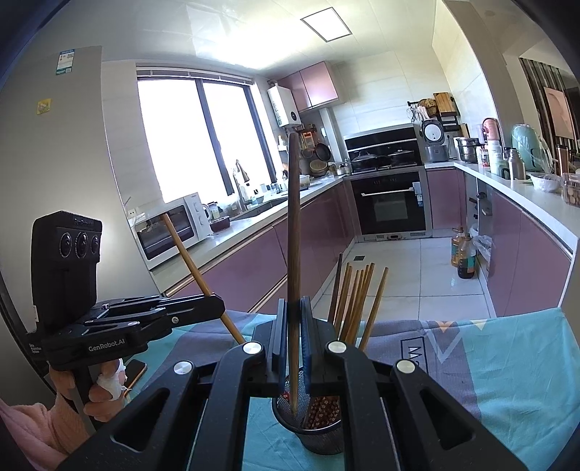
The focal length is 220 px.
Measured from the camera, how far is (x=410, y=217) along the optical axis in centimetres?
211.1

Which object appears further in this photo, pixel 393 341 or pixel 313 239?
pixel 313 239

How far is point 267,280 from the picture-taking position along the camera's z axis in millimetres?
1182

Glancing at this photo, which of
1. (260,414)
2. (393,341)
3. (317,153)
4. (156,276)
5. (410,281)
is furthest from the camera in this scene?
(317,153)

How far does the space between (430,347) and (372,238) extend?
2.316 meters

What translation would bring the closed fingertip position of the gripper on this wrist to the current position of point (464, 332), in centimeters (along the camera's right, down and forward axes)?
(27.2, 9.2, 12.6)

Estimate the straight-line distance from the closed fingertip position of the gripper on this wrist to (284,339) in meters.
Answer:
0.043

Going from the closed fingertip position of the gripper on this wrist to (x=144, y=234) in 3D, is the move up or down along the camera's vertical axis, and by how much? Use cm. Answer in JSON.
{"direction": "up", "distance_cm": 10.9}

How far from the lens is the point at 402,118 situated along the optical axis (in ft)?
6.818

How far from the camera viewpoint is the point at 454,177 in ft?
5.445

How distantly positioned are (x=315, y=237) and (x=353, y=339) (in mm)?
1553

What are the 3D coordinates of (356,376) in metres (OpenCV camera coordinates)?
(0.021, 0.041, 0.061)

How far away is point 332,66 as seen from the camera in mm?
2079

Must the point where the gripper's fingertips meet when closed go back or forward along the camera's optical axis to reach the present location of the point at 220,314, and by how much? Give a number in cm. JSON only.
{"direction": "forward", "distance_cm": 3.5}

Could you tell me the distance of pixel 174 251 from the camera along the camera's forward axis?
3.020 feet

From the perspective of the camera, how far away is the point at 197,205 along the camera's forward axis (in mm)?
1031

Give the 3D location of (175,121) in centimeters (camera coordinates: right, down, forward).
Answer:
(-91.5, -102.0, 135.7)

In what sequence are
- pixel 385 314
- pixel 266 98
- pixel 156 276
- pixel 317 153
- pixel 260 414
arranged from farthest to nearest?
pixel 317 153 → pixel 266 98 → pixel 385 314 → pixel 156 276 → pixel 260 414

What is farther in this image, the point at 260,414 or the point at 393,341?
the point at 393,341

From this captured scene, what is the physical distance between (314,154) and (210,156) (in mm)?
1456

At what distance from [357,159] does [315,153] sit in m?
0.606

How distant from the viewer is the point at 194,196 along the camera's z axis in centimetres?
102.2

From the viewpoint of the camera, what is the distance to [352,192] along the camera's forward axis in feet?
7.627

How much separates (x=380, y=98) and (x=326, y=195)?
155.4 centimetres

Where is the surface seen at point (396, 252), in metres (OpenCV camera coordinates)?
(1.047, 0.014, 2.064)

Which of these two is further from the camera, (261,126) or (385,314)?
(261,126)

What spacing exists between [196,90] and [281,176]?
1.314 metres
